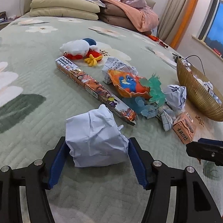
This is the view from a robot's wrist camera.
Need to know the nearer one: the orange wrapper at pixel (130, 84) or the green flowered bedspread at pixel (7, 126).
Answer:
The green flowered bedspread
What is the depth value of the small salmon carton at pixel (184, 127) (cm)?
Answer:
~15.4 cm
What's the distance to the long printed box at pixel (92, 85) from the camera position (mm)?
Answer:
~164 mm
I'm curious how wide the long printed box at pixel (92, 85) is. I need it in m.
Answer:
~0.020 m
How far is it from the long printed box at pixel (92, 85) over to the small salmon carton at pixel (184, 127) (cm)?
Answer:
~15.9 cm
